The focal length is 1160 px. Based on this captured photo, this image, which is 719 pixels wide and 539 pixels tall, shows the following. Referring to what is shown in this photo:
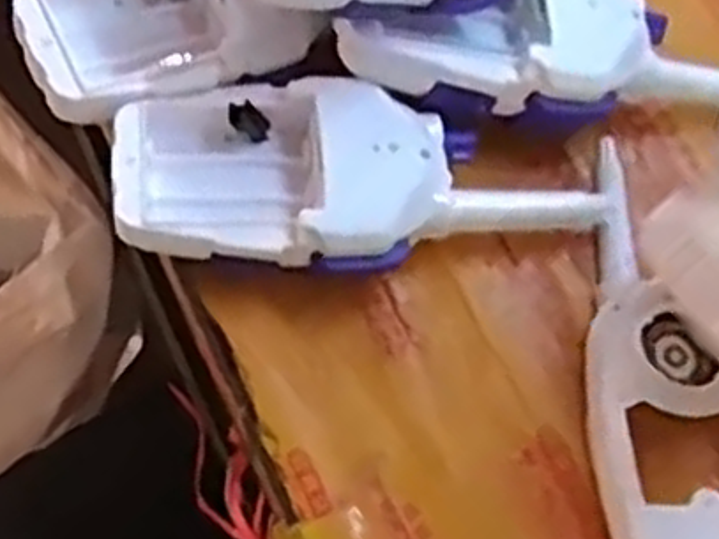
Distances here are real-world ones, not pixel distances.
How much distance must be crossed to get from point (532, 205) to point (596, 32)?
0.206 feet

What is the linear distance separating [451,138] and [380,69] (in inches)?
1.35

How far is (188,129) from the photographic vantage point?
15.74 inches

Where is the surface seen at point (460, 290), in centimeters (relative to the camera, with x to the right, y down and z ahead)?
(3.4, 0.8, 40.6)

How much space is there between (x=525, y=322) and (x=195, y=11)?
16.1 centimetres

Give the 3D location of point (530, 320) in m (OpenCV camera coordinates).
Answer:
(0.058, 0.018, 0.405)

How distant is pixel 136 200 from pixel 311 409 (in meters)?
0.089

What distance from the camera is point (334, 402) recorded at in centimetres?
38.5

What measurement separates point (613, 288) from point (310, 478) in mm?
120

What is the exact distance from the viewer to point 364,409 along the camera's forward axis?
1.265 feet

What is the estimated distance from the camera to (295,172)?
0.399m

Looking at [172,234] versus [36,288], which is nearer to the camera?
[172,234]

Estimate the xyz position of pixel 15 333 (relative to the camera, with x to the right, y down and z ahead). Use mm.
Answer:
(-161, 29, 531)

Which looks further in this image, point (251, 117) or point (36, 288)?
point (36, 288)

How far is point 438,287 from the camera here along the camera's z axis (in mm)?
406

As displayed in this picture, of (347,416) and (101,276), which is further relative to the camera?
(101,276)

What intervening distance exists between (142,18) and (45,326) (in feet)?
0.581

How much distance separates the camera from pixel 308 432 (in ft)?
1.239

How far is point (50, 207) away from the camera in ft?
1.849

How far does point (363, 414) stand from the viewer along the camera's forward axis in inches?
15.16

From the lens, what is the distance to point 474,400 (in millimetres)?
391
